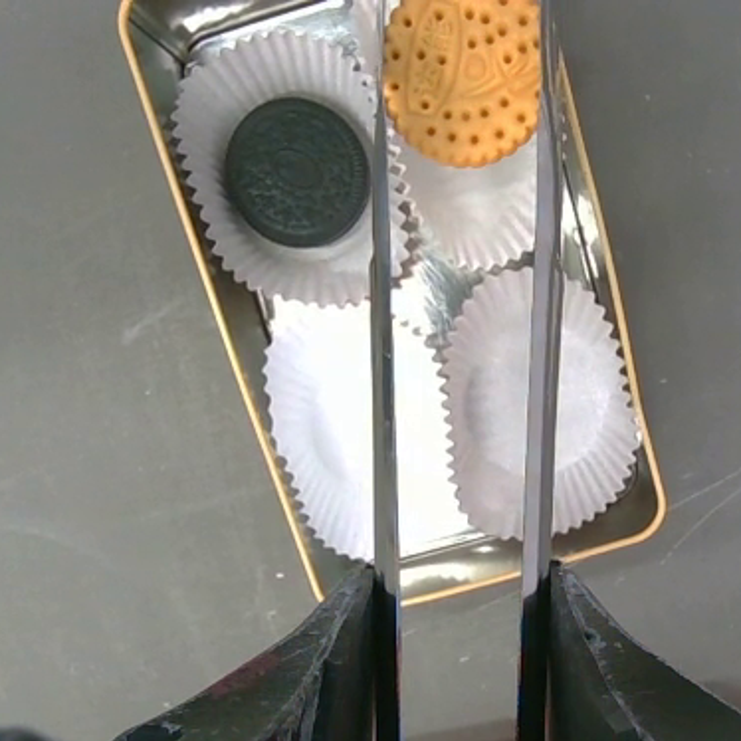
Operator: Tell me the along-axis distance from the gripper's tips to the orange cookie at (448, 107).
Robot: The orange cookie at (448, 107) is 12.7 cm ahead.
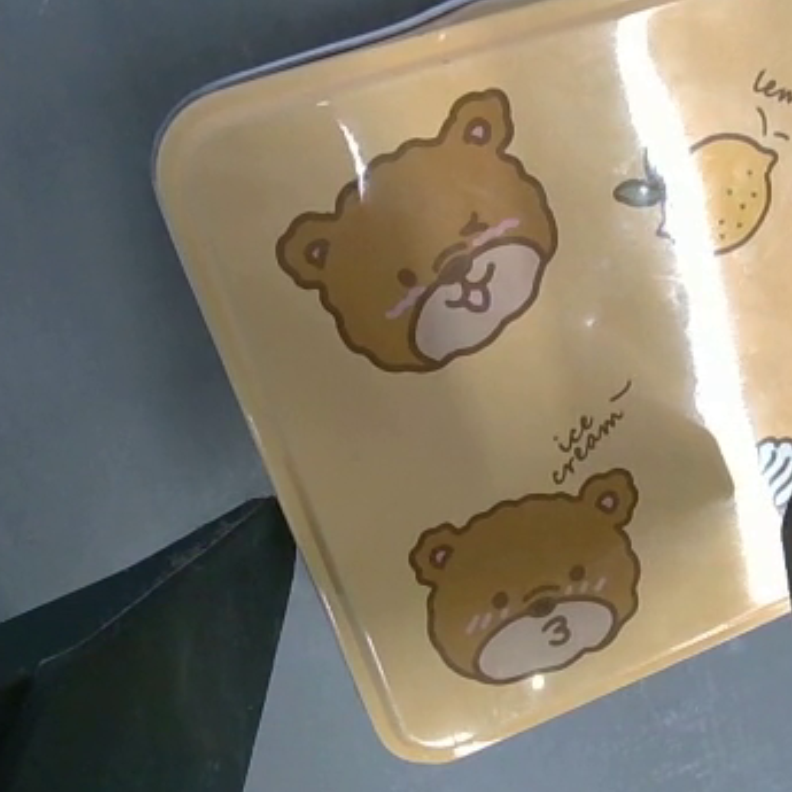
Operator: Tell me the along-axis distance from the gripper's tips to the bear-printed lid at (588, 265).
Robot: The bear-printed lid at (588, 265) is 2.3 cm ahead.
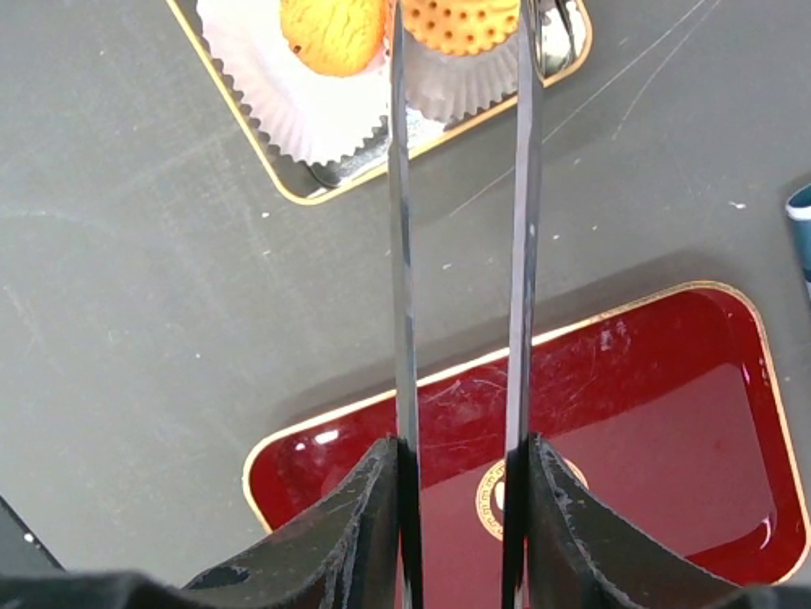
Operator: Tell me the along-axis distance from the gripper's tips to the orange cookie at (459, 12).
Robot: The orange cookie at (459, 12) is 8.5 cm ahead.
